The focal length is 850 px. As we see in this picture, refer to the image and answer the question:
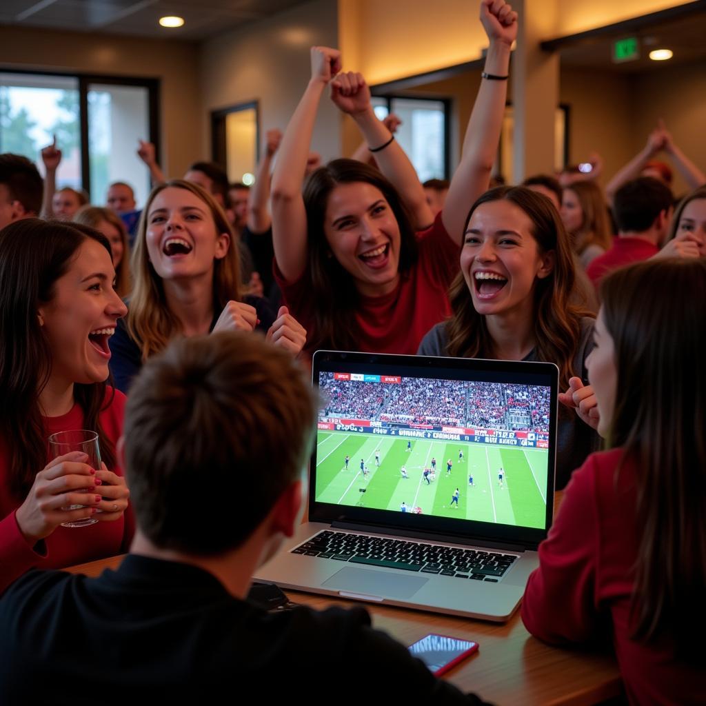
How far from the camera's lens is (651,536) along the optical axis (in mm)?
1100

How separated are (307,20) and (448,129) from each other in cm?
160

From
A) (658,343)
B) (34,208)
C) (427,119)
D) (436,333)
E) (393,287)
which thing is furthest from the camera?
(427,119)

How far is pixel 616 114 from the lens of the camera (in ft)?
30.6

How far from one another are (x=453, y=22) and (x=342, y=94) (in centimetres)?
364

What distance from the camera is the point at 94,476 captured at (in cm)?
144

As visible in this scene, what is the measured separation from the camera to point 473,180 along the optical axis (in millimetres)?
2701

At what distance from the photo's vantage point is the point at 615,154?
30.8 feet

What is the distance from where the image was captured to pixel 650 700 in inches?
45.3

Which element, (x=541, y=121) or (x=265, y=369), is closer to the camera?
(x=265, y=369)

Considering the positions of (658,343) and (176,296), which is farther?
(176,296)

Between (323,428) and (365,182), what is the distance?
130cm

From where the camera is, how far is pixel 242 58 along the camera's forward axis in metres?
8.35

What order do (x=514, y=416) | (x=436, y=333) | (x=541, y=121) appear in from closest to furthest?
1. (x=514, y=416)
2. (x=436, y=333)
3. (x=541, y=121)

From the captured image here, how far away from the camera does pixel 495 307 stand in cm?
227

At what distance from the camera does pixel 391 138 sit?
10.1 ft

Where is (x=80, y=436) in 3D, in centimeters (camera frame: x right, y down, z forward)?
(-48, 15, 151)

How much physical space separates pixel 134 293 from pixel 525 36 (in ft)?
11.8

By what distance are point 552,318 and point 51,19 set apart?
7115 millimetres

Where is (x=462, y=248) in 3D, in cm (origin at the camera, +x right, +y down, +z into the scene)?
(31, -29, 241)

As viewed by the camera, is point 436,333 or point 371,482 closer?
point 371,482

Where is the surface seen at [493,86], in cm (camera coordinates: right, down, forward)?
(45, -84, 271)

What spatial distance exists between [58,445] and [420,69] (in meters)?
5.72
